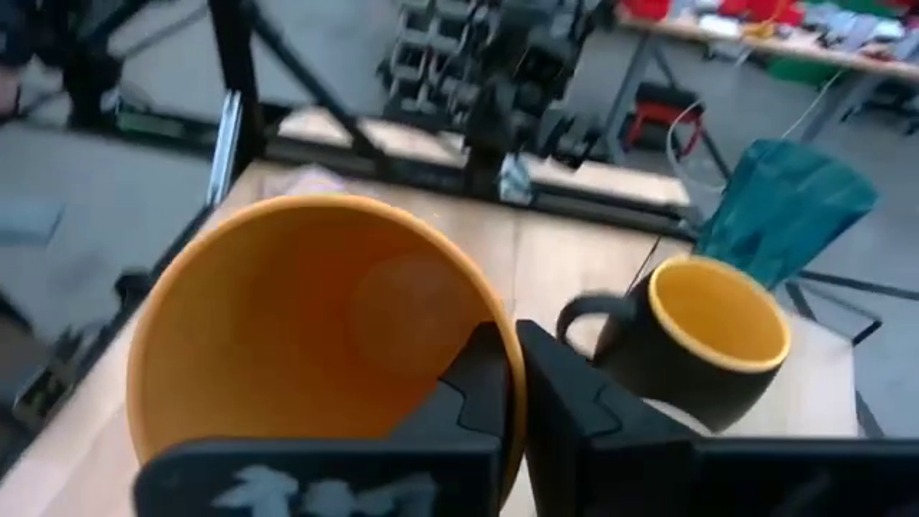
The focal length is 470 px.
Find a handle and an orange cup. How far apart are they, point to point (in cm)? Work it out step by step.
Handle: at (613, 306), depth ≈ 29.3 cm
Orange cup: at (320, 303), depth ≈ 14.8 cm
Offset in the image plane ≈ 14.1 cm
Depth offset = 29.3 − 14.8 = 14.5 cm
Straight-line distance = √(offset in the image plane² + depth offset²) = √(14.1² + 14.5²) = 20.2 cm
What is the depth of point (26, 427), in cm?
39.3
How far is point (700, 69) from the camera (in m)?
3.87
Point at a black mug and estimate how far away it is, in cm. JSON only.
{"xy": [694, 343], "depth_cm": 26.4}
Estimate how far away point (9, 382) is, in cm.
38.3
